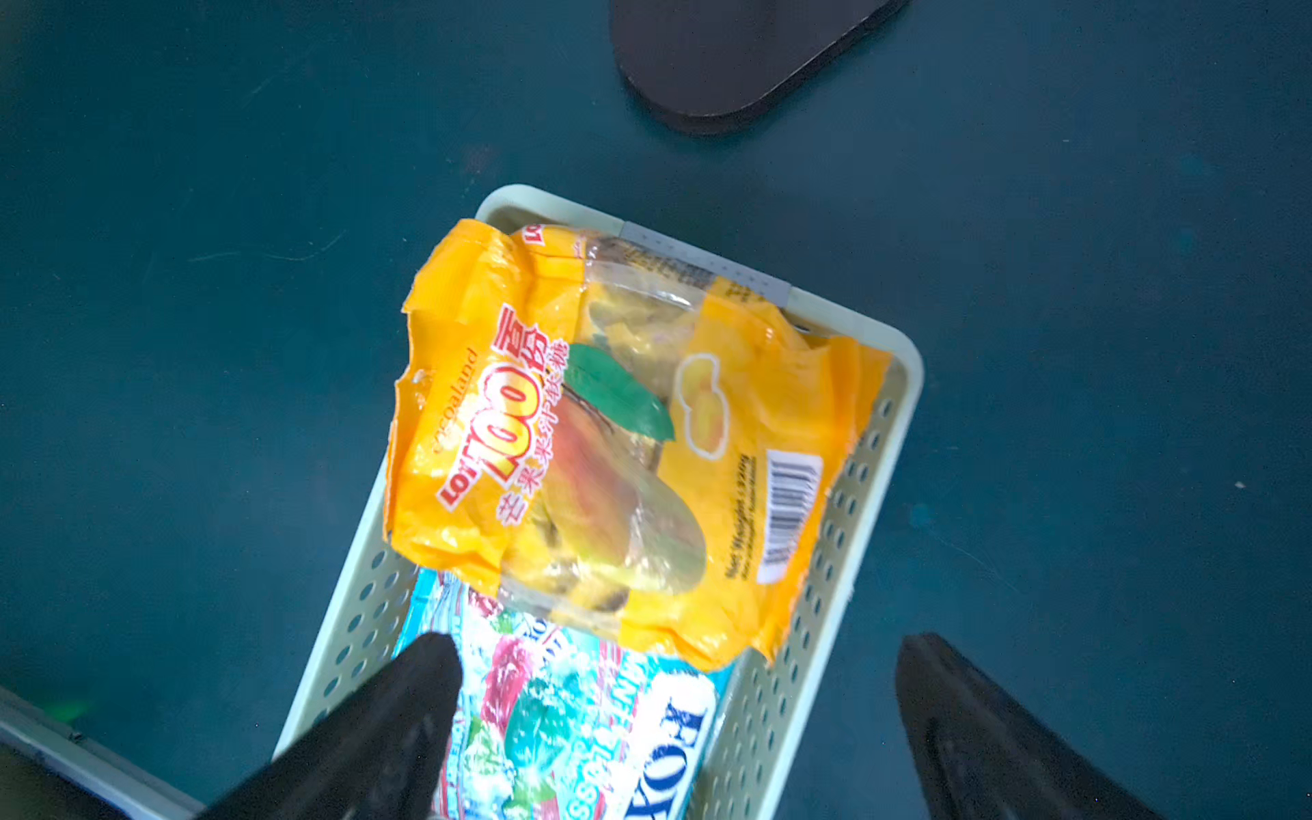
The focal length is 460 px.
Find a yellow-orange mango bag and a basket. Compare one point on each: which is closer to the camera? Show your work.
Yellow-orange mango bag: pixel (626, 428), depth ≈ 16.5 cm
Basket: pixel (767, 704), depth ≈ 22.0 cm
Depths: 16.5 < 22.0
Closer: yellow-orange mango bag
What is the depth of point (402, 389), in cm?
18.7
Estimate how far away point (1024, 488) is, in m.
0.274
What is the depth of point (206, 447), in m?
0.300
